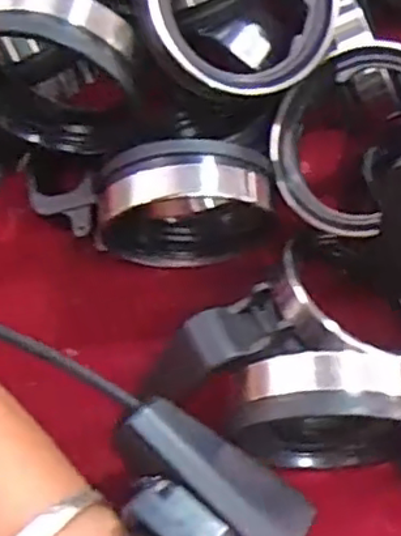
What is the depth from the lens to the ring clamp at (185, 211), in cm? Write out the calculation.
Edge pixels: (96, 203), (274, 205)
True size parallel to the image plane ~ 7.2 cm
Size in the image = sqrt((274 - 96)**2 + (205 - 203)**2) = 178 px
Focal length ~ 740 px
Depth = focal length * true size / size in the image = 740 * 7.2 / 178 = 29.9 cm
